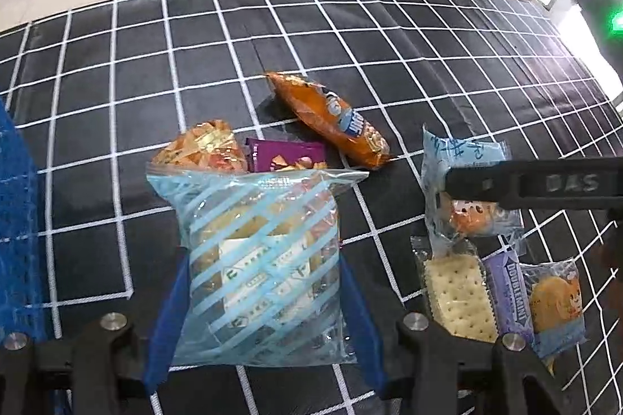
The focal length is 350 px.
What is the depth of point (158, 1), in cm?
31.5
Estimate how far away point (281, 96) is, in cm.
24.2
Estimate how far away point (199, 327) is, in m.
0.107
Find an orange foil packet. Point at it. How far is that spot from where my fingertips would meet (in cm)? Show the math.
Where the fingertips would meet: at (261, 254), depth ≈ 13.1 cm
Orange foil packet: at (318, 107), depth ≈ 23.0 cm
Ahead = object depth - fingertip depth = 23.0 - 13.1 = 9.9 cm
Right of the fingertips ≈ 3.8 cm
Down from the fingertips ≈ -7.3 cm
Straight-line distance = √(ahead² + right² + down²) = √(9.9² + 3.8² + (-7.3)²) = 12.9 cm
